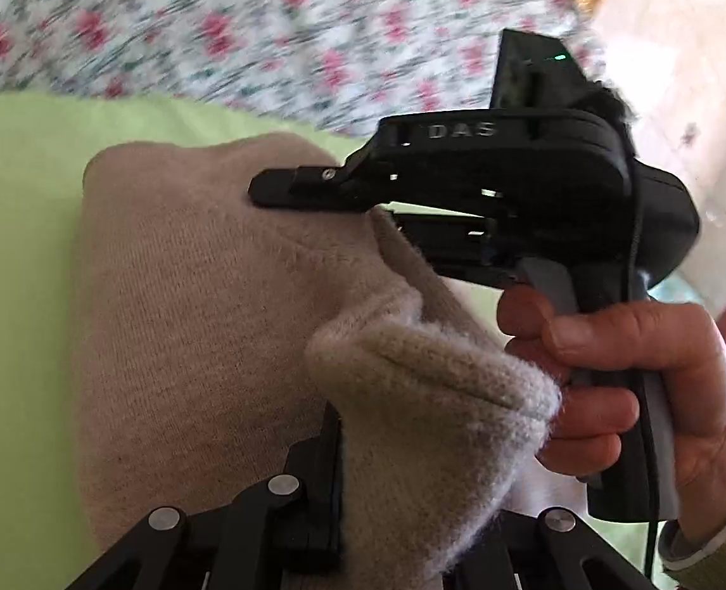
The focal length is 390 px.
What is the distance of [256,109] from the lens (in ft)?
1.339

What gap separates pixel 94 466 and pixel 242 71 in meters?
0.416

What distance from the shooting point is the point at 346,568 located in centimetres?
7.1

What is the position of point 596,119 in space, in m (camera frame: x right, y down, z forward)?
(0.067, -0.052, 0.090)

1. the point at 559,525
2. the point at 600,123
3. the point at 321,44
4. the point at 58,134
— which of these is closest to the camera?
the point at 559,525

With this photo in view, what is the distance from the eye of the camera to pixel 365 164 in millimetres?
122

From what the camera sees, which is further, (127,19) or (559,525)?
(127,19)

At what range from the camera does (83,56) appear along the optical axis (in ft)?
0.920

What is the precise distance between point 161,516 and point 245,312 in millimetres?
84

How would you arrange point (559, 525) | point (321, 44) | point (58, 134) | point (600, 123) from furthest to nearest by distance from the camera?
point (321, 44)
point (58, 134)
point (600, 123)
point (559, 525)

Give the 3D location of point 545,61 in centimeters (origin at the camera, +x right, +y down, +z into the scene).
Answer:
(7.5, -9.6, 12.7)

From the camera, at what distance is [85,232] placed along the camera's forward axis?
0.179 m

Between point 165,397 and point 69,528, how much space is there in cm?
9.0

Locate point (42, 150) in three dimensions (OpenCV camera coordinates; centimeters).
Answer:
(-29.5, -13.7, 25.2)

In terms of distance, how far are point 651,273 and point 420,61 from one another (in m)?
0.449

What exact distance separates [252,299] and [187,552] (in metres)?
0.097

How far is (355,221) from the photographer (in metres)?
0.150

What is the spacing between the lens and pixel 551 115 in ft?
0.305

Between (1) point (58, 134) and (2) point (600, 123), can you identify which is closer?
(2) point (600, 123)

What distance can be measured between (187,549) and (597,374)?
132 mm

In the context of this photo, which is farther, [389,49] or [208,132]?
[389,49]

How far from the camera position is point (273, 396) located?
0.126 metres

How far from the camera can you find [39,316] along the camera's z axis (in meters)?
0.176
